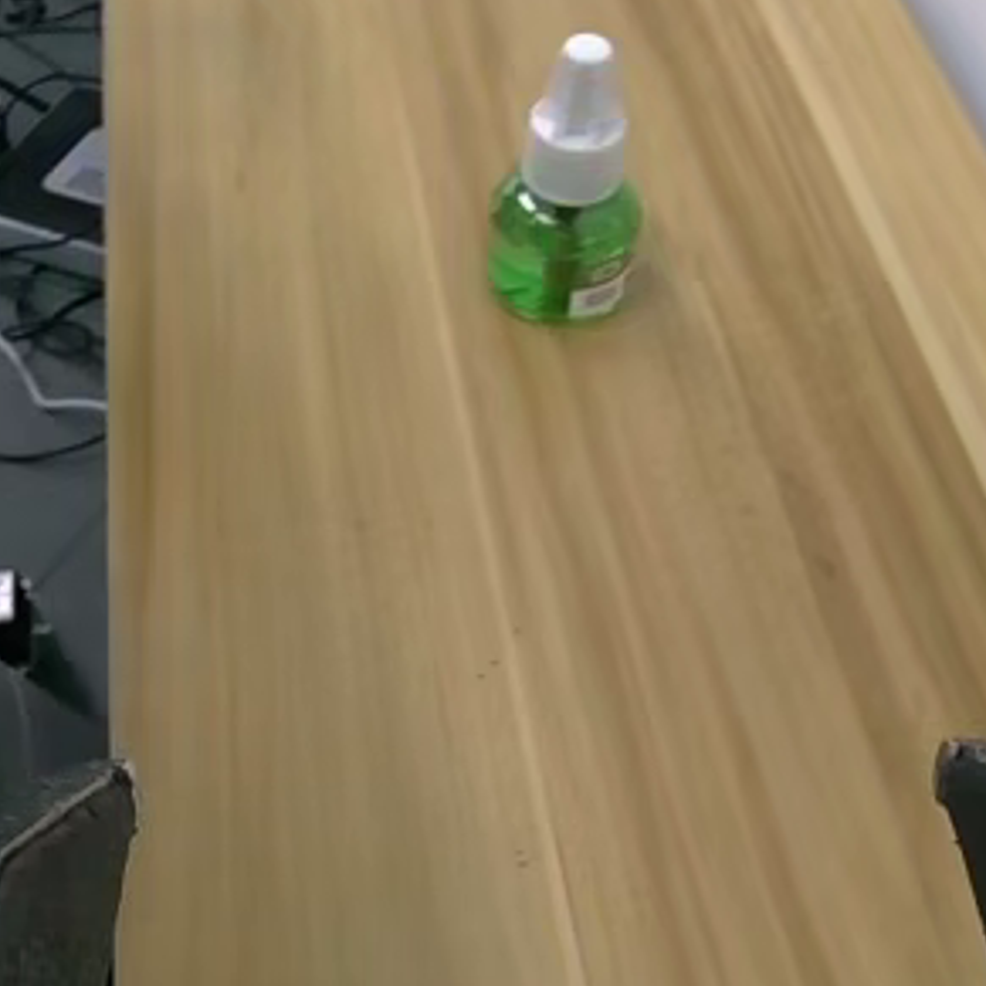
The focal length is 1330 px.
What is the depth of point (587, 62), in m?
0.36
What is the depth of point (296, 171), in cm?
47.4
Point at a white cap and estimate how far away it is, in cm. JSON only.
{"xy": [574, 150], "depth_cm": 37.7}
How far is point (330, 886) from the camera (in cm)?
33.1
